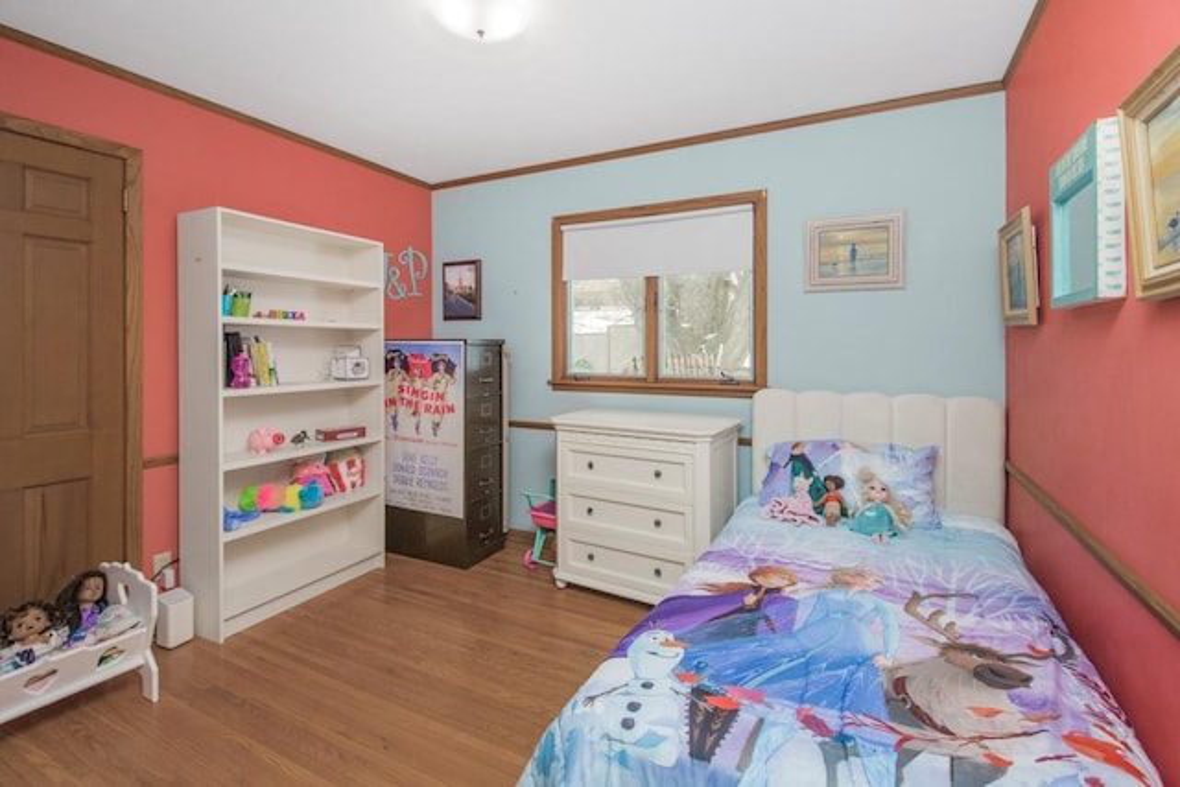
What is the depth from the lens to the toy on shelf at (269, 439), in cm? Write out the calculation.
Edge pixels: (246, 443), (287, 437)
True span parallel to the image plane ≈ 20.9 cm
Span in pixels = sqrt((287 - 246)^2 + (443 - 437)^2) = 41 px
Focal length ≈ 590 px
Depth = focal length * true span / span in pixels = 590 * 20.9 / 41 = 300.8 cm
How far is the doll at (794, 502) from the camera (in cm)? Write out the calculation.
Edge pixels: (764, 515), (821, 516)
True span parallel to the image plane ≈ 24.1 cm
Span in pixels = sqrt((821 - 764)^2 + (516 - 515)^2) = 57 px
Depth = focal length * true span / span in pixels = 590 * 24.1 / 57 = 249.5 cm
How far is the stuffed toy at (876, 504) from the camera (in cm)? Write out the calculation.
Edge pixels: (870, 469), (870, 537)
True span parallel to the image plane ≈ 27.3 cm
Span in pixels = 537 - 469 = 68 px
Depth = focal length * true span / span in pixels = 590 * 27.3 / 68 = 236.9 cm
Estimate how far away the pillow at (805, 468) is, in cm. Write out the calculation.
Edge pixels: (762, 481), (844, 481)
True span parallel to the image plane ≈ 37.0 cm
Span in pixels = 844 - 762 = 82 px
Depth = focal length * true span / span in pixels = 590 * 37.0 / 82 = 266.2 cm
